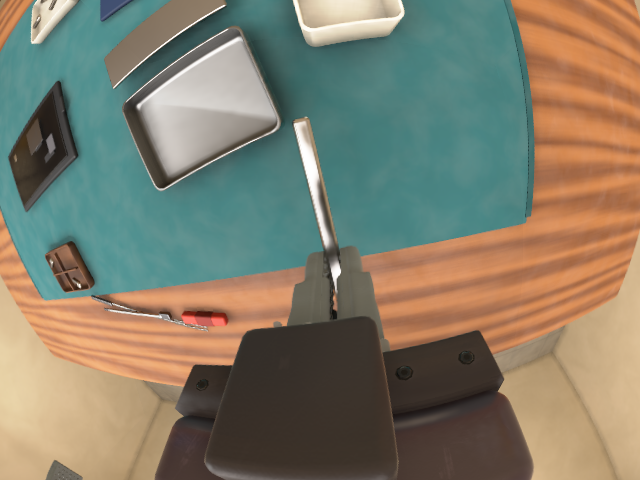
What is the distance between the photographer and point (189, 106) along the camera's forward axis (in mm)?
212

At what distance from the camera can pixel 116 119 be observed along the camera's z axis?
0.216 metres

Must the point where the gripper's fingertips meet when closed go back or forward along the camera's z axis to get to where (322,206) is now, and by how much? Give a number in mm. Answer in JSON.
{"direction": "back", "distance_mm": 23}

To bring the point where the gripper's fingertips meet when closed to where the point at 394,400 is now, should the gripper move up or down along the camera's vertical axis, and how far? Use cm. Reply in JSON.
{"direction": "down", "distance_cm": 2.2}

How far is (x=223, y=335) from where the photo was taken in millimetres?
365

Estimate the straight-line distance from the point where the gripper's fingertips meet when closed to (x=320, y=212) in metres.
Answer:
0.040

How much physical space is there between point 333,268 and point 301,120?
3.30 inches

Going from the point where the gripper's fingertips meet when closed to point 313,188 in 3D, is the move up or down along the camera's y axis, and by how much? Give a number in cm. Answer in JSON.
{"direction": "up", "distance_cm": 4.3}

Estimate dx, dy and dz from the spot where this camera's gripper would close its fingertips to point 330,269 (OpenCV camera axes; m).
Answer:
(-0.004, 0.000, -0.005)

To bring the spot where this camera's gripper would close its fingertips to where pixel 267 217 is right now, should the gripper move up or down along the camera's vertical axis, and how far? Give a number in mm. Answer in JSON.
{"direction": "up", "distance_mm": 41}

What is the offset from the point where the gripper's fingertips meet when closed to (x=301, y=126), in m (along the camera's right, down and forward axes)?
(-0.019, -0.072, -0.042)

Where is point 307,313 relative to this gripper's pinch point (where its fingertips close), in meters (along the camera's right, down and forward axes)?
(-0.015, 0.013, -0.053)

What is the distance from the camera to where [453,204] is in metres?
0.251

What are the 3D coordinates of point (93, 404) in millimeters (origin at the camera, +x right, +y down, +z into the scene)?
(-1873, 1360, 1235)

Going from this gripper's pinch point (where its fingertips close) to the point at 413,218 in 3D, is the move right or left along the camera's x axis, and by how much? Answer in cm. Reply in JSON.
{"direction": "right", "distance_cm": 8.9}

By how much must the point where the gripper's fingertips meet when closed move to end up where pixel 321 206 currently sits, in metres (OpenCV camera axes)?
(-0.009, -0.035, -0.023)

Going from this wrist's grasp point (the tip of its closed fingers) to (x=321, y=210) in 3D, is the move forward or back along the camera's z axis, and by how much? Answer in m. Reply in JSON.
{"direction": "back", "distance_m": 0.022}

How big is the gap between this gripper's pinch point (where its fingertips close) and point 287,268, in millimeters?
147
